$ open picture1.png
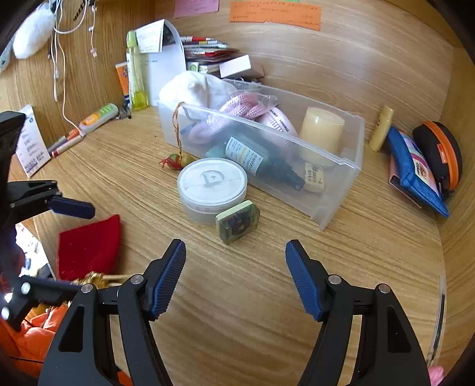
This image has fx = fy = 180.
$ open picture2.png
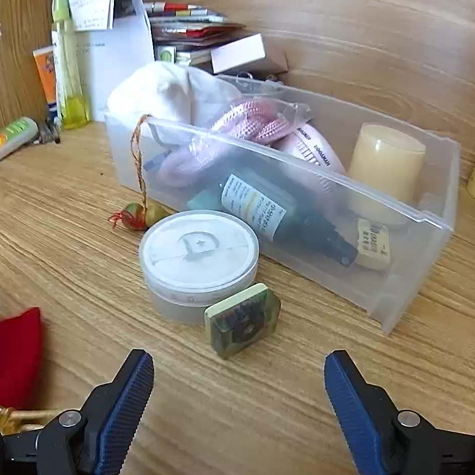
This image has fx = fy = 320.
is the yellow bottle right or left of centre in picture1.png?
left
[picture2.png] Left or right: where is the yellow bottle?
left
